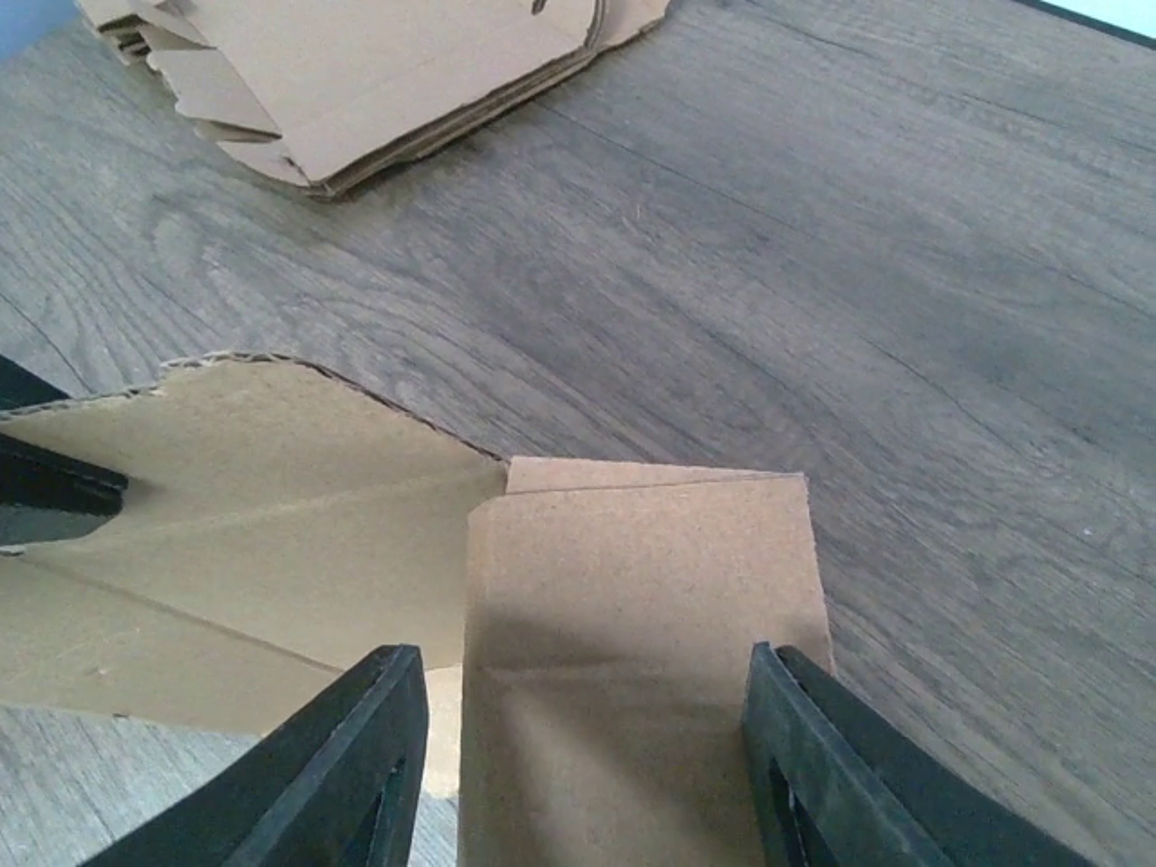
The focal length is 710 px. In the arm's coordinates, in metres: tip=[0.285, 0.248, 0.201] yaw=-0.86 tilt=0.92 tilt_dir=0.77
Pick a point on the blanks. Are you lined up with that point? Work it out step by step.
Blanks: pixel (363, 74)
Where the gripper would land if lowered vertically: (589, 693)
Gap right in the image ~ -0.146 m
Gap up in the image ~ 0.367 m
Image right, in the arm's axes = (cos(yaw), sin(yaw)) = (cos(-0.86), sin(-0.86)) = (0.652, -0.758)
Image up, in the arm's axes = (-sin(yaw), cos(yaw)) = (0.758, 0.652)
Move = gap right * image right + gap up * image up = -0.146 * (0.652, -0.758) + 0.367 * (0.758, 0.652) = (0.183, 0.350) m
Goal = tip + move = (0.285, 0.248) + (0.183, 0.350) = (0.468, 0.598) m
Length of the move = sqrt(0.183**2 + 0.350**2) = 0.395 m
Lined up (within 0.02 m)? 0.395 >= 0.02, so no
